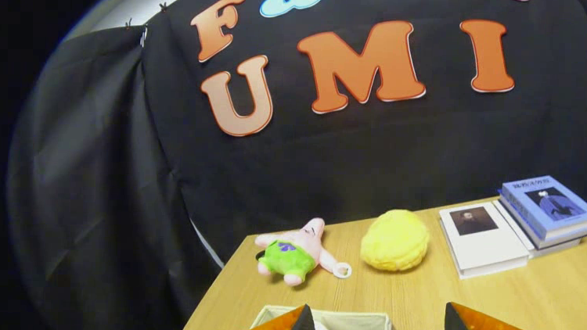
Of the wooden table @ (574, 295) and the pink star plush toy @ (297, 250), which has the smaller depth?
The wooden table sits closer.
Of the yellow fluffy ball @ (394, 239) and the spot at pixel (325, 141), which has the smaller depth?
The yellow fluffy ball @ (394, 239) sits closer.
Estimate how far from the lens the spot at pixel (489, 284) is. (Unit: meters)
0.324 meters.
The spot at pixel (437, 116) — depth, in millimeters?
Roughly 676 millimeters from the viewpoint.
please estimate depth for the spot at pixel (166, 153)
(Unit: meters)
I'd say 1.078 meters.
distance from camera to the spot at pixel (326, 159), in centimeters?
That's 84.7 centimeters.
